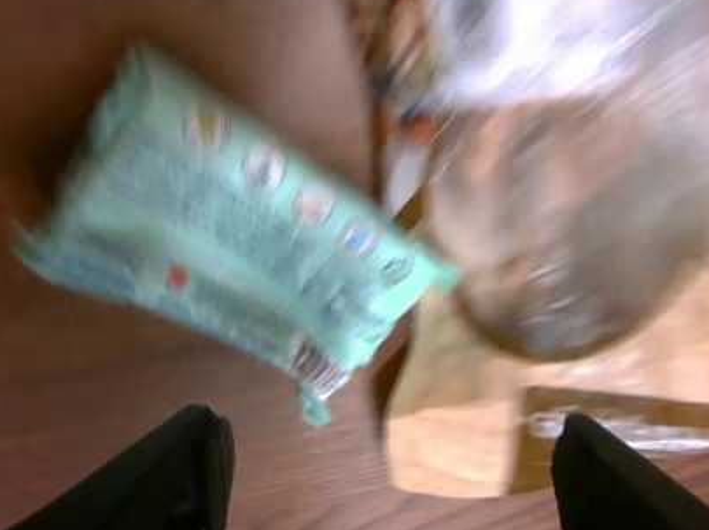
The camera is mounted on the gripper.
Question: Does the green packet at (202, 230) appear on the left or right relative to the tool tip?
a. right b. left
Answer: b.

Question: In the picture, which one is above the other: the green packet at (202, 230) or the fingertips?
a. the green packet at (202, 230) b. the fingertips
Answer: a.

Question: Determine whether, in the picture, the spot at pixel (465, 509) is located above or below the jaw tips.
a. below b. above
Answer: a.

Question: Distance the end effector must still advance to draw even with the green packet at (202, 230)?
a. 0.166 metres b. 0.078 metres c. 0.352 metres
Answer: b.

